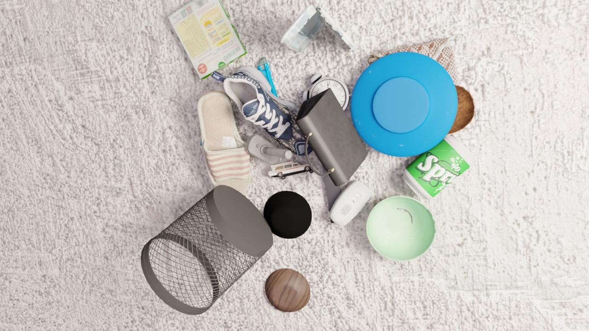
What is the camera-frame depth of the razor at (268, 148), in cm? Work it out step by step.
Opposite edges: (247, 139), (289, 159)
Physical span parallel to the image plane ≈ 10.7 cm
Apparent span = sqrt((289 - 247)^2 + (159 - 139)^2) = 47 px
Focal length ≈ 420 px
Distance from the camera = focal length * physical span / apparent span = 420 * 10.7 / 47 = 95.6 cm
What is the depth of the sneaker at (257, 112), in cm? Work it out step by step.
Opposite edges: (214, 71), (304, 154)
Physical span parallel to the image plane ≈ 27.4 cm
Apparent span = sqrt((304 - 214)^2 + (154 - 71)^2) = 122 px
Distance from the camera = focal length * physical span / apparent span = 420 * 27.4 / 122 = 94.3 cm
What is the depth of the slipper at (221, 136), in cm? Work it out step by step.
Opposite edges: (219, 91), (242, 193)
Physical span parallel to the image plane ≈ 24.9 cm
Apparent span = sqrt((242 - 219)^2 + (193 - 91)^2) = 105 px
Distance from the camera = focal length * physical span / apparent span = 420 * 24.9 / 105 = 99.6 cm
